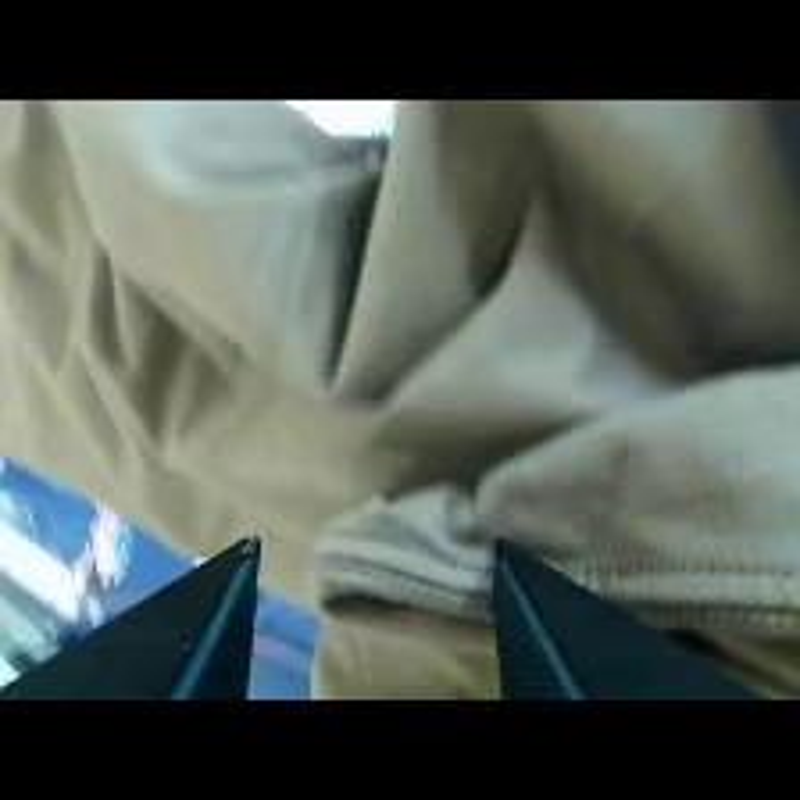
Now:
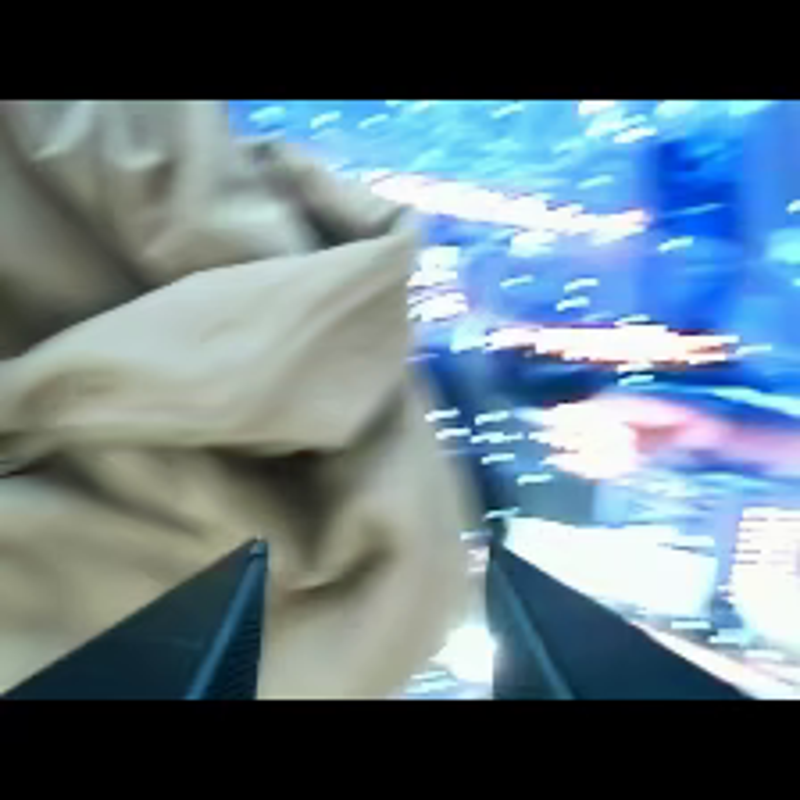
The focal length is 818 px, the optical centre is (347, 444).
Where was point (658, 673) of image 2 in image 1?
on the gripper
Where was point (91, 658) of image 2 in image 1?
on the gripper
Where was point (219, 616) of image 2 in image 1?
on the gripper
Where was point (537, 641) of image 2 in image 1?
on the gripper
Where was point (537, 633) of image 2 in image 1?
on the gripper
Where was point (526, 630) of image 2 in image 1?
on the gripper
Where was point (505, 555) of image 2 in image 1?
on the gripper
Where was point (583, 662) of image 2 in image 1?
on the gripper
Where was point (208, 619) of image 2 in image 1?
on the gripper
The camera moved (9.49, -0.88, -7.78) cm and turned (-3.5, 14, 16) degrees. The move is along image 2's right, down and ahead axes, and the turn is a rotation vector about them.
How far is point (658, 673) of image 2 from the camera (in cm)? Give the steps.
Match in image 1: it moves with the camera, so can't triangulate
Depth by eye ≈ 10.9 cm
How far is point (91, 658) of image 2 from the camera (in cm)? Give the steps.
Match in image 1: it moves with the camera, so can't triangulate
Depth by eye ≈ 11.2 cm
